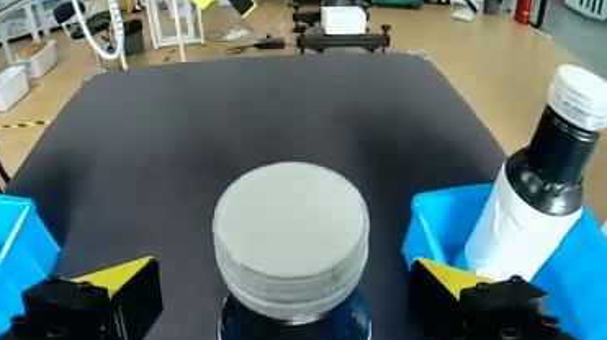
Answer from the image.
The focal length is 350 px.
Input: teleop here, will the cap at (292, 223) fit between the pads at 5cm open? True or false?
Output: True
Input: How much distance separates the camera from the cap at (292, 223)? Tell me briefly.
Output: From the lens, the cap at (292, 223) is about 8.2cm away.
